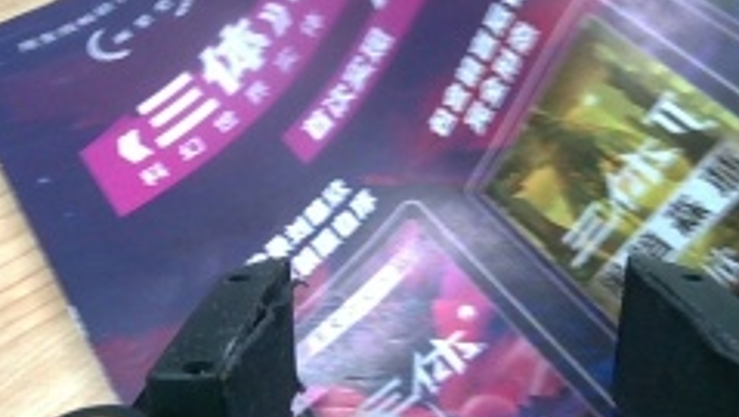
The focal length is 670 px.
I'm checking: pixel (7, 41) further than 40 cm from the camera? Format: JSON

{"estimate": false}

Who is nearer to the camera, pixel (23, 223) or pixel (375, 338)? Format: JSON

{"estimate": "pixel (375, 338)"}

How far is pixel (23, 223) away from pixel (375, 338) in cm? Format: JSON

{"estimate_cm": 8.4}

Between pixel (54, 118) and pixel (7, 41), what's the distance in cm? Format: JSON

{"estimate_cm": 3.7}

Judge whether pixel (149, 162) lies more than 28 cm away from the camera. Format: JSON

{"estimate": false}

Seen from the camera, which is farther off, pixel (54, 118) or pixel (718, 146)? Format: JSON

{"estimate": "pixel (54, 118)"}

